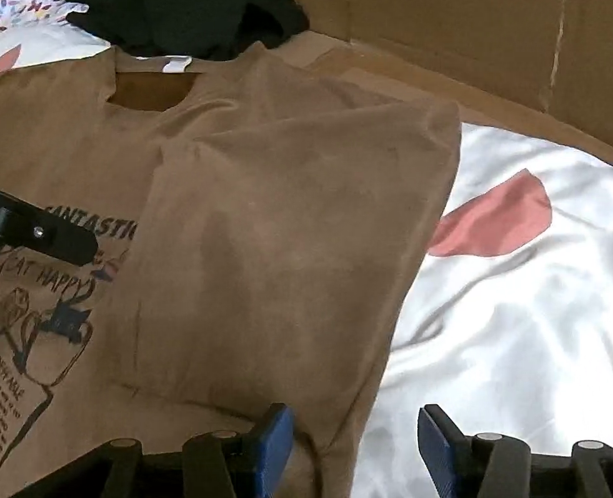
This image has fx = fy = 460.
the white bedsheet at (x=582, y=320) camera range ... 20 centimeters.
est. distance the spot at (x=308, y=121) to the white bedsheet at (x=582, y=320) ... 22 centimeters.
the spot at (x=17, y=462) to the spot at (x=462, y=116) straight line ... 39 centimeters.
closer to camera (the spot at (x=45, y=232) vs the spot at (x=593, y=164)) ... The spot at (x=45, y=232).
closer to viewer the spot at (x=352, y=339) vs the spot at (x=170, y=291) ... The spot at (x=352, y=339).
distance from camera to the spot at (x=17, y=462) ... 21 centimeters.
estimated 3D distance, the spot at (x=45, y=232) to the spot at (x=352, y=339) ... 16 centimeters.
